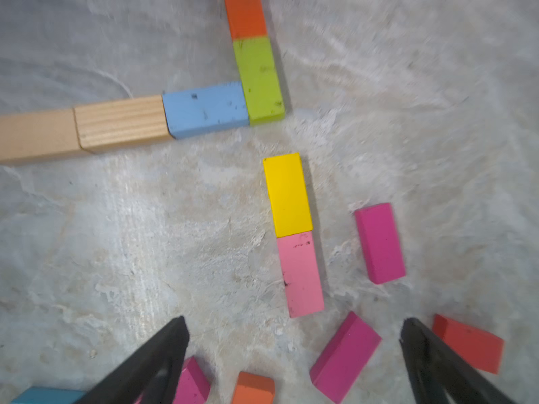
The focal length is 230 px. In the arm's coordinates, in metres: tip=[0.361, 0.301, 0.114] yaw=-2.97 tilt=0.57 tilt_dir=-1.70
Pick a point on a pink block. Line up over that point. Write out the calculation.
Pink block: pixel (300, 275)
Where the gripper would land: (278, 276)
Error right in the picture ≈ 0.016 m
Error up in the picture ≈ 0.004 m
Picture right, in the arm's axes = (cos(yaw), sin(yaw)) = (cos(-2.97), sin(-2.97)) = (-0.985, -0.171)
Picture up, in the arm's axes = (-sin(yaw), cos(yaw)) = (0.171, -0.985)
Move = error right · picture right + error up · picture up = 0.016 · (-0.985, -0.171) + 0.004 · (0.171, -0.985) = (-0.015, -0.007) m
Goal = tip + move = (0.361, 0.301) + (-0.015, -0.007) = (0.346, 0.294) m
Distance to move = √((-0.015)² + (-0.007)²) = 0.017 m
Lined up before moving (within 0.02 m)? 0.017 < 0.02, so yes
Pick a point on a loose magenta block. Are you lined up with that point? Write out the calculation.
Loose magenta block: pixel (345, 357)
Where the gripper would land: (278, 276)
Error right in the picture ≈ 0.052 m
Error up in the picture ≈ -0.056 m
Picture right, in the arm's axes = (cos(yaw), sin(yaw)) = (cos(-2.97), sin(-2.97)) = (-0.985, -0.171)
Picture up, in the arm's axes = (-sin(yaw), cos(yaw)) = (0.171, -0.985)
Move = error right · picture right + error up · picture up = 0.052 · (-0.985, -0.171) + (-0.056) · (0.171, -0.985) = (-0.061, 0.046) m
Goal = tip + move = (0.361, 0.301) + (-0.061, 0.046) = (0.300, 0.347) m
Distance to move = √((-0.061)² + 0.046²) = 0.076 m
Lined up (within 0.02 m)? 0.076 ≥ 0.02, so no
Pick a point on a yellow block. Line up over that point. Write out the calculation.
Yellow block: pixel (288, 194)
Where the gripper would land: (278, 276)
Error right in the picture ≈ 0.005 m
Error up in the picture ≈ 0.063 m
Picture right, in the arm's axes = (cos(yaw), sin(yaw)) = (cos(-2.97), sin(-2.97)) = (-0.985, -0.171)
Picture up, in the arm's axes = (-sin(yaw), cos(yaw)) = (0.171, -0.985)
Move = error right · picture right + error up · picture up = 0.005 · (-0.985, -0.171) + 0.063 · (0.171, -0.985) = (0.006, -0.063) m
Goal = tip + move = (0.361, 0.301) + (0.006, -0.063) = (0.367, 0.238) m
Distance to move = √(0.006² + (-0.063)²) = 0.063 m
Lined up before moving (within 0.02 m)? 0.063 ≥ 0.02, so no
